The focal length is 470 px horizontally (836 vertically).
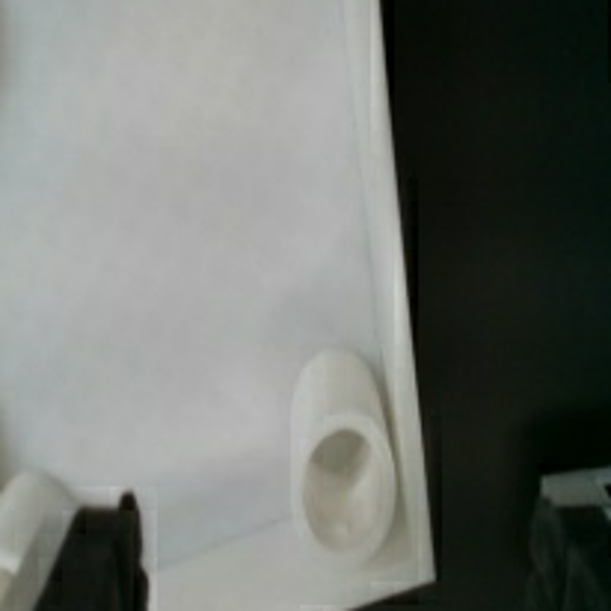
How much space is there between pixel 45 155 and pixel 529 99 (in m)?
0.155

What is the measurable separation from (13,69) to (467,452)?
171 millimetres

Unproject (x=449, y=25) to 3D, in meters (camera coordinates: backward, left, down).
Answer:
(-0.146, -0.045, -0.049)

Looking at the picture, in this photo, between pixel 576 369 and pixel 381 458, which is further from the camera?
pixel 576 369

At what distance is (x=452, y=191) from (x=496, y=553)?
3.51 inches

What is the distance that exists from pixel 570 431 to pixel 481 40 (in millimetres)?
93

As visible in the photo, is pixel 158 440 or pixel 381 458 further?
pixel 158 440

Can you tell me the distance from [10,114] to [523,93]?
6.38 inches

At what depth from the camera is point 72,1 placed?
139mm

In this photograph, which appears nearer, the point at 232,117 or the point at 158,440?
the point at 232,117

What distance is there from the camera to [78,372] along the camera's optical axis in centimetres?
16.4

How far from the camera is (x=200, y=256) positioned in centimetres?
15.7

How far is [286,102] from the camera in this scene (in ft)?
0.483

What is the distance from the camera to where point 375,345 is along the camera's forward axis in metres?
0.165

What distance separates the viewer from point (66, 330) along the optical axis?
0.527ft

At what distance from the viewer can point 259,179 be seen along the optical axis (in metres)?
0.152

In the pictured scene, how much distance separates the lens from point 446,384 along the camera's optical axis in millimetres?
174

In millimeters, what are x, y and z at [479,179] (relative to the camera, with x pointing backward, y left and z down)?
(-157, -58, -24)

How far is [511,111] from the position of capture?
0.153 m

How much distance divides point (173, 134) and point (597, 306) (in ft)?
0.497

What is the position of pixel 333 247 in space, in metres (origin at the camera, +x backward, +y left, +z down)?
(-0.158, -0.010, -0.011)
